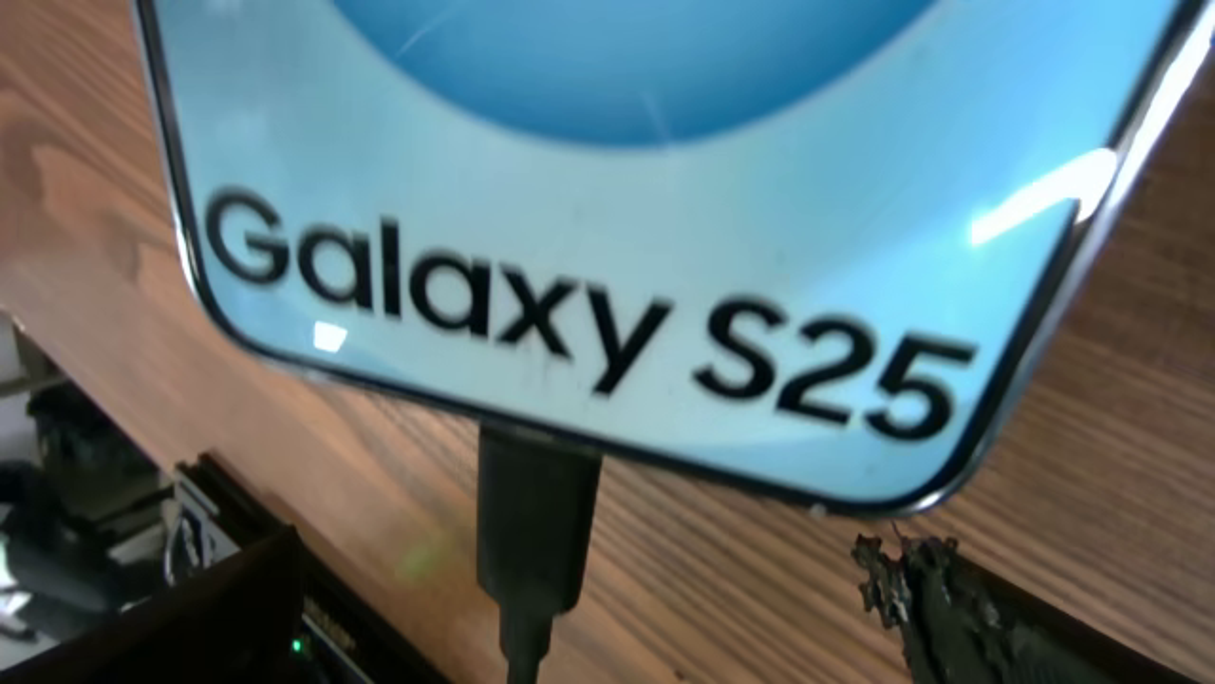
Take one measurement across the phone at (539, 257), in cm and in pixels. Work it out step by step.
Actual span ≈ 7.1 cm
Endpoints: (183, 257), (1092, 257)
Span in pixels = 1092 - 183 = 909 px
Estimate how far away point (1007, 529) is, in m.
0.15
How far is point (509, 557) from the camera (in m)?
0.07
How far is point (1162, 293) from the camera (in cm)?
11.9
